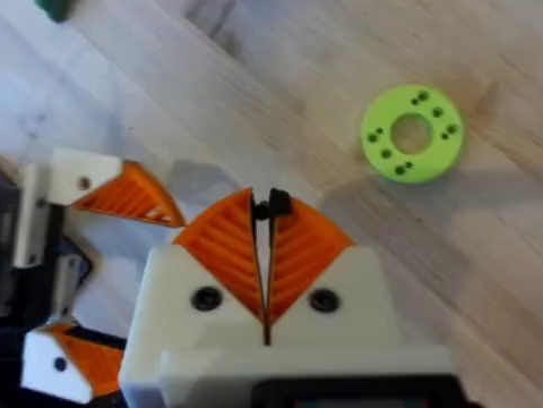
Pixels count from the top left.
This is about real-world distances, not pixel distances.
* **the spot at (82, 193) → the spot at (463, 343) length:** 363 mm
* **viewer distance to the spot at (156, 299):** 143 mm
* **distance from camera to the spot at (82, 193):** 276 mm
